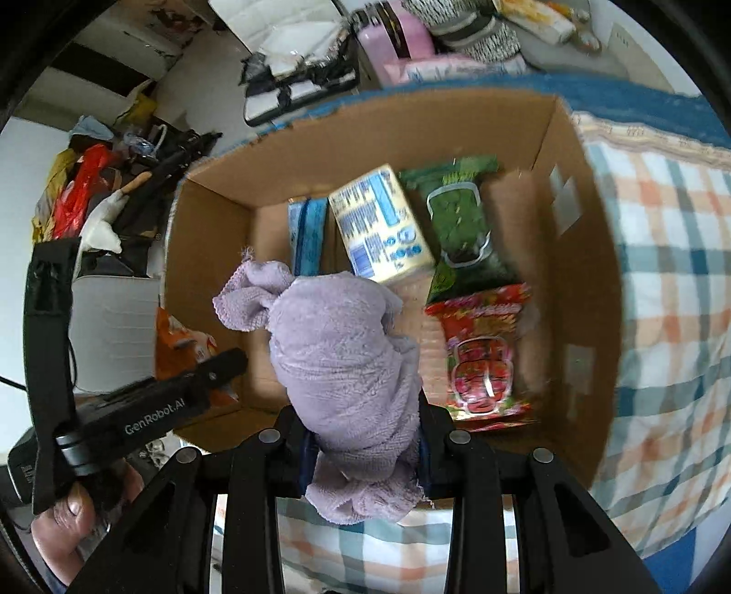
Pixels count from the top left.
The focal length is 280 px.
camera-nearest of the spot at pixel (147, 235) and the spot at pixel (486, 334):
The spot at pixel (486, 334).
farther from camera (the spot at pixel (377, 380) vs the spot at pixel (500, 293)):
The spot at pixel (500, 293).
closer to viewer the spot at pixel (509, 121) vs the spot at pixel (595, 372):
The spot at pixel (595, 372).
